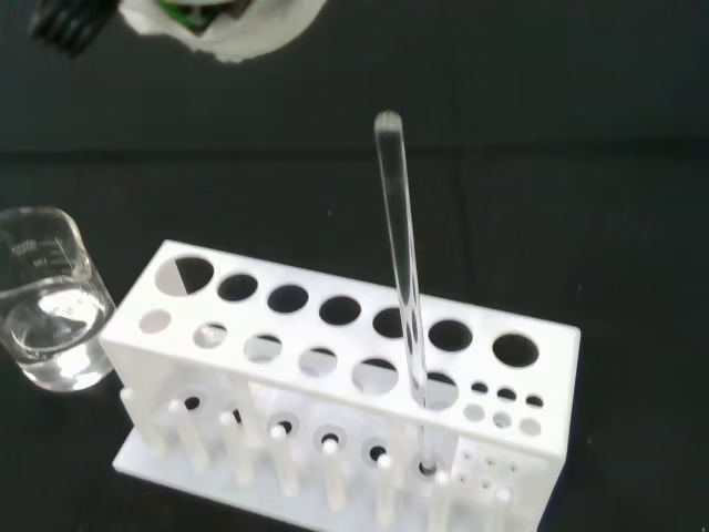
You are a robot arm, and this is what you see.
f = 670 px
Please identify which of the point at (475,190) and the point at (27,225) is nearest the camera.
the point at (27,225)

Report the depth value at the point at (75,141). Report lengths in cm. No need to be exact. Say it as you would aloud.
fifty-nine centimetres

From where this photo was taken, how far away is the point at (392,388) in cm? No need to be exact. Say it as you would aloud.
thirty-one centimetres

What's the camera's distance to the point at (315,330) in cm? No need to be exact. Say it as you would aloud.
thirty-four centimetres

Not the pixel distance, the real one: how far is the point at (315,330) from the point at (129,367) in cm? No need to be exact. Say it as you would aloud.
ten centimetres

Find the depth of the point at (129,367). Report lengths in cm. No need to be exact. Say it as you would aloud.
thirty-six centimetres

